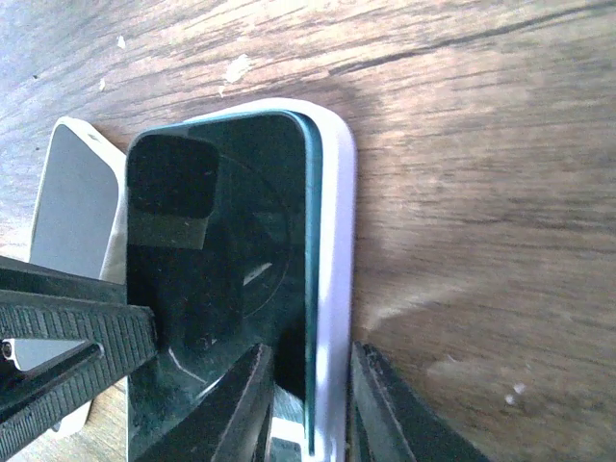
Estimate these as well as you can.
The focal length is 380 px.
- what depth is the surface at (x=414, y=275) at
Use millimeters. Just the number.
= 90
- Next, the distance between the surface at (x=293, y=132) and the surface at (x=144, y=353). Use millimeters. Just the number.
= 81
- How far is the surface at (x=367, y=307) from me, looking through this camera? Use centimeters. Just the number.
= 9.7
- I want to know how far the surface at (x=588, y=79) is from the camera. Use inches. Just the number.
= 2.7
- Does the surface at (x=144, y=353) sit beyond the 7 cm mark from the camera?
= yes
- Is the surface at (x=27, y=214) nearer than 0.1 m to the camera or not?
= no
